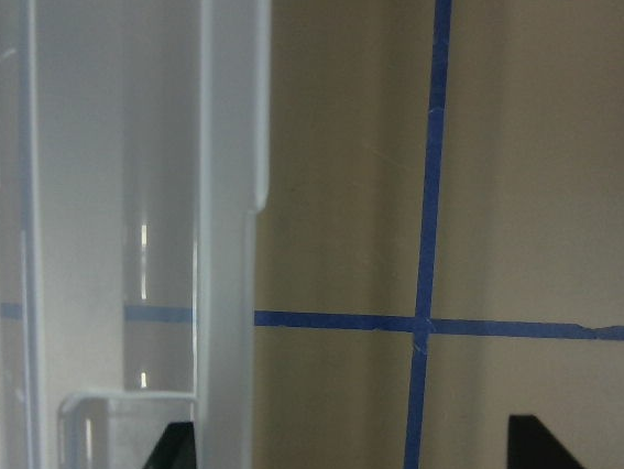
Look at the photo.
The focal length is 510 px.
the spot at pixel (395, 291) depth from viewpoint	32.9 cm
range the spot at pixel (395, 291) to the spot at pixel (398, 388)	6.5 cm
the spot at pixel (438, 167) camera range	32.2 cm
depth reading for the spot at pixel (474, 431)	33.8 cm
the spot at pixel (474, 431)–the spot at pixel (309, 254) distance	16.2 cm
